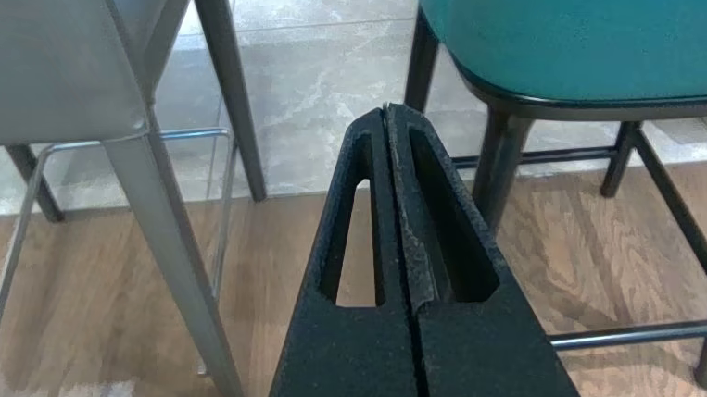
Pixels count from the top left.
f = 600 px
lens-to-spot at pixel (130, 220) distance = 114.5 cm.
estimated depth of the spot at pixel (597, 204) = 113.9 cm.
measured depth of the spot at pixel (119, 107) = 46.7 cm.
depth offset the spot at pixel (536, 209) relative to the spot at pixel (702, 259) = 31.0 cm.
straight-line distance the spot at pixel (130, 220) to the spot at pixel (536, 209) = 77.0 cm.
